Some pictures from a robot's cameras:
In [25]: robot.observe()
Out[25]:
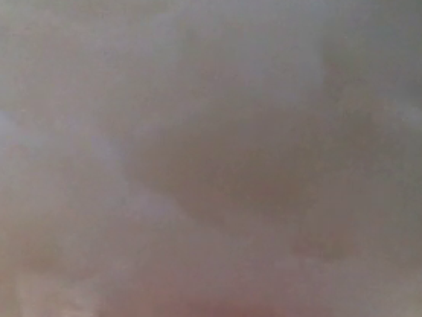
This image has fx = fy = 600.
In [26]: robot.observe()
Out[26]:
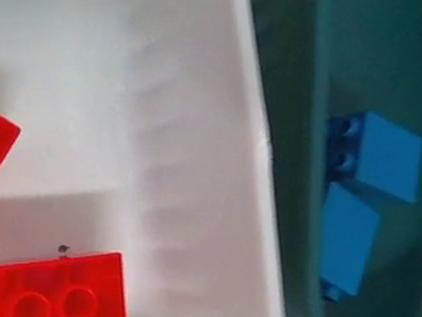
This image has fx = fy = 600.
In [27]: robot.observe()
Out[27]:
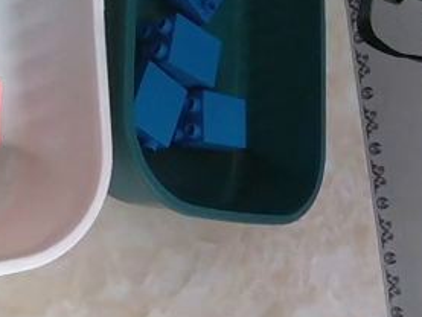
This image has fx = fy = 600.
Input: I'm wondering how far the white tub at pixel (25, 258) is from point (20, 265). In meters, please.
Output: 0.003 meters
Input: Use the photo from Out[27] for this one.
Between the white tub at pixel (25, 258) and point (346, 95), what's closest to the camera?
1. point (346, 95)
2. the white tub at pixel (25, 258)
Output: 2.
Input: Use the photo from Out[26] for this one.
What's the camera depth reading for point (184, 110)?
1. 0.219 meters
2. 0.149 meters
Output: 1.
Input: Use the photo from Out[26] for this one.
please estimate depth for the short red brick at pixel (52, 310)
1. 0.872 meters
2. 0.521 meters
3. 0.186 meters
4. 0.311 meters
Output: 3.
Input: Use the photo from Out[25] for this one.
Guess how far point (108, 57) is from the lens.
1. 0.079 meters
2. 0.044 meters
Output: 1.
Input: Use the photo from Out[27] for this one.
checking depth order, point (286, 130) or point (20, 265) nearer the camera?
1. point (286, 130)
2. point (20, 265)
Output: 2.
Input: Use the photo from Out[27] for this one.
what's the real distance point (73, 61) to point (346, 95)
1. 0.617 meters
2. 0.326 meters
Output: 2.
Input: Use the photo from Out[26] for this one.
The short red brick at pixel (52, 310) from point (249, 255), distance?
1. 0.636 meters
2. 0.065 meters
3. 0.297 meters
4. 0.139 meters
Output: 2.
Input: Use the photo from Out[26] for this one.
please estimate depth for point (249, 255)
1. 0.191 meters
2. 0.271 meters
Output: 1.
